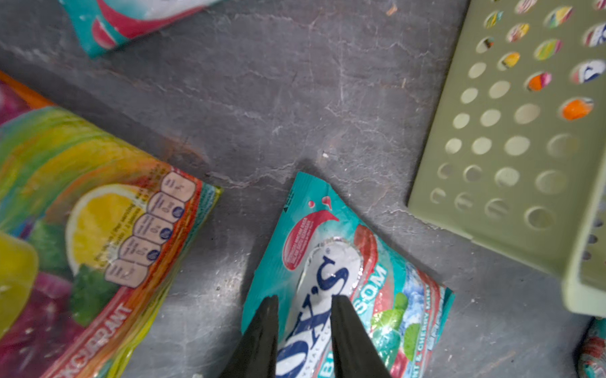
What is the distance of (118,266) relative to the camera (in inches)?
3.18

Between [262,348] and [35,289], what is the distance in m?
0.076

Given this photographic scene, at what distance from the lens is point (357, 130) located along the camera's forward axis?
13.5cm

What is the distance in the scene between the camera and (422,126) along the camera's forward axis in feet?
0.507

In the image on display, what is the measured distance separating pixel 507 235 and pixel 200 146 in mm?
142

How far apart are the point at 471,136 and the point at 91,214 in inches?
6.98

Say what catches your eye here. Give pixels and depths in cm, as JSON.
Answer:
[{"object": "teal mint candy bag", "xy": [342, 260], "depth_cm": 11.4}, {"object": "pale green basket", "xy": [516, 145], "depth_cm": 10.6}]

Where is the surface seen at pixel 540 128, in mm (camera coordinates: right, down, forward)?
(104, -25, 99)

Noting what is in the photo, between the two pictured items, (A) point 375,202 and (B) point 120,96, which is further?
(A) point 375,202

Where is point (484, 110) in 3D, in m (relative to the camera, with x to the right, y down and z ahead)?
(0.100, -0.041, 0.124)

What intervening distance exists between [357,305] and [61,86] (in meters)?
0.156

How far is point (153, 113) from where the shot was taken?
0.094m

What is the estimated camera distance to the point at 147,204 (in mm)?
83

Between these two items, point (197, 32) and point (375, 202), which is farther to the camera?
point (375, 202)

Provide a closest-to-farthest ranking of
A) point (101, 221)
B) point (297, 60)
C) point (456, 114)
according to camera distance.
point (101, 221), point (297, 60), point (456, 114)

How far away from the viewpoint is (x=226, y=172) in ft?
0.358

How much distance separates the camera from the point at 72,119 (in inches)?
2.93

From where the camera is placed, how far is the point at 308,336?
0.350 feet
